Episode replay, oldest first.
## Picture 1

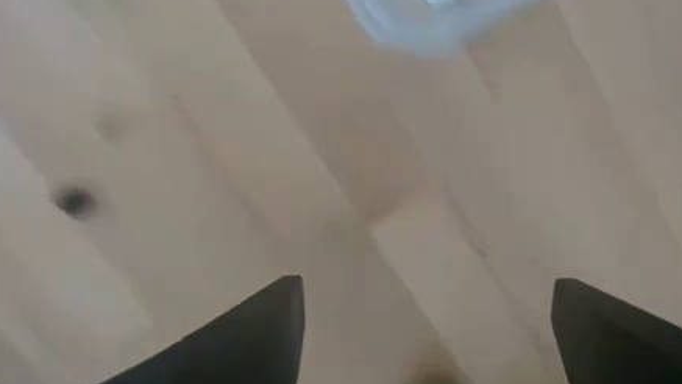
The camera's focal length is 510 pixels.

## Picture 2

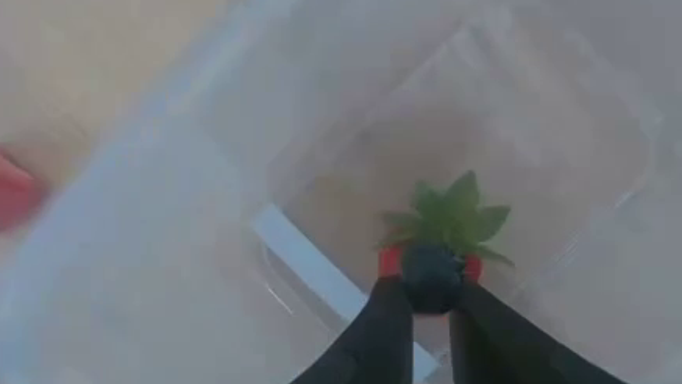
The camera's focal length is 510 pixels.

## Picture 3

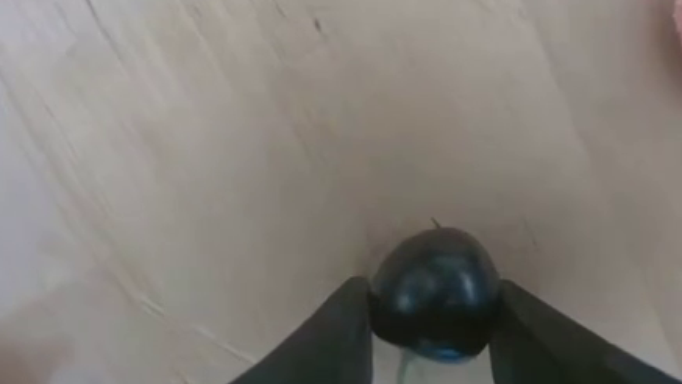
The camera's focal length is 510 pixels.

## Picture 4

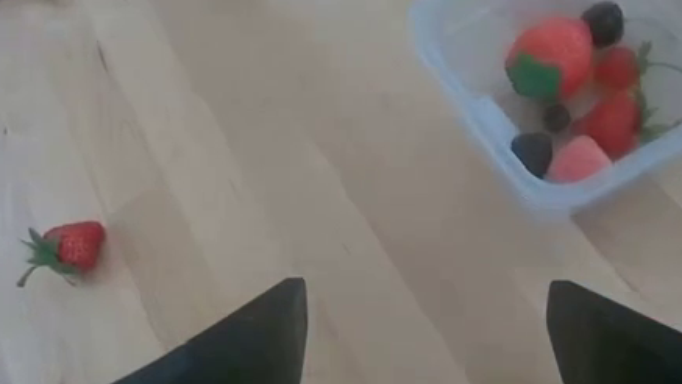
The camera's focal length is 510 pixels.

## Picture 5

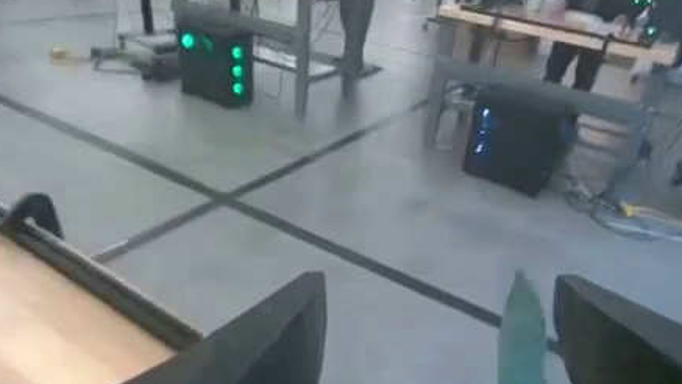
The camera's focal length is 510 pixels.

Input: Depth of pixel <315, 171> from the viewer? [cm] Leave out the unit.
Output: 286.5
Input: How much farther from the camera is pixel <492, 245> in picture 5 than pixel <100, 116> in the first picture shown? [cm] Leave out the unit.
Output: 203.7
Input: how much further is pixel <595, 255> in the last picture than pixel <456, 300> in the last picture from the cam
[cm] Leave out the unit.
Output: 33.4
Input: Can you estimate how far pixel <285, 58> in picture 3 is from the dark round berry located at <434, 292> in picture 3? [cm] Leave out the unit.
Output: 5.4
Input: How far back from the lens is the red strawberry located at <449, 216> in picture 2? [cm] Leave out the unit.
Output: 16.5
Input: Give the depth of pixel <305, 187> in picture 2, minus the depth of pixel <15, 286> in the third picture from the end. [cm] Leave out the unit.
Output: 6.4
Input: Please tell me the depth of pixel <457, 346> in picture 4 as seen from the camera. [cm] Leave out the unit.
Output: 25.8
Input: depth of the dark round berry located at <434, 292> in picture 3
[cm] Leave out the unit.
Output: 9.3
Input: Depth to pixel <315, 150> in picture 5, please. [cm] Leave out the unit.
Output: 310.9
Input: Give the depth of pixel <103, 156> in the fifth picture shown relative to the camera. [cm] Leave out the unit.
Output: 278.1
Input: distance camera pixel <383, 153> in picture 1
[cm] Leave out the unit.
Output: 27.1
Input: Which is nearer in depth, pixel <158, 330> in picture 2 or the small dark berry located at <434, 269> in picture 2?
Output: small dark berry located at <434, 269> in picture 2
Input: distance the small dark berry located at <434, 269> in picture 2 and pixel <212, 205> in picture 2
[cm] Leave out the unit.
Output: 10.5
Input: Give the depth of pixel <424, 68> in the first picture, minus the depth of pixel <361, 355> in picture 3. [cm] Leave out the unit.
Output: 17.9
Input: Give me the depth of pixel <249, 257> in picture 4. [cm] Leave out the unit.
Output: 31.0
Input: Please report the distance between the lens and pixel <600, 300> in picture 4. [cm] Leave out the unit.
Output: 8.8
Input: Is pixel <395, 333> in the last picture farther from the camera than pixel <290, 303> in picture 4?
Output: Yes.
